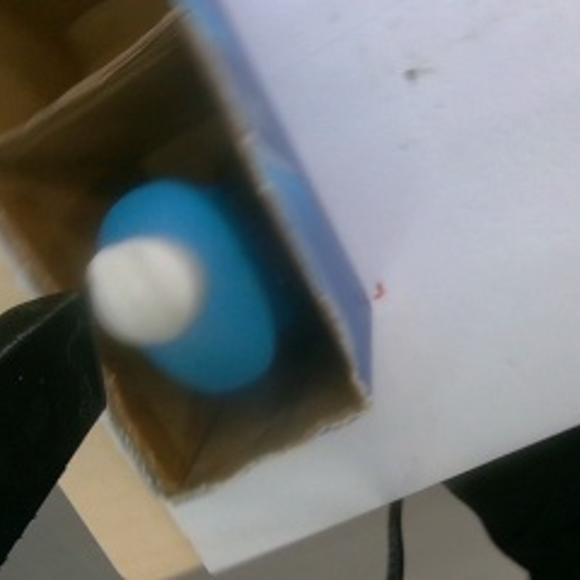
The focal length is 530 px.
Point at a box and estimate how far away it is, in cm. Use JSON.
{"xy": [93, 95], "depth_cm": 18.8}
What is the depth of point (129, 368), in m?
0.222
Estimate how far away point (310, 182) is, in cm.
33.6
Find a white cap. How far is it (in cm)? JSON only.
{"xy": [146, 274], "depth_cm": 15.4}
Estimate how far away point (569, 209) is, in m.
0.325
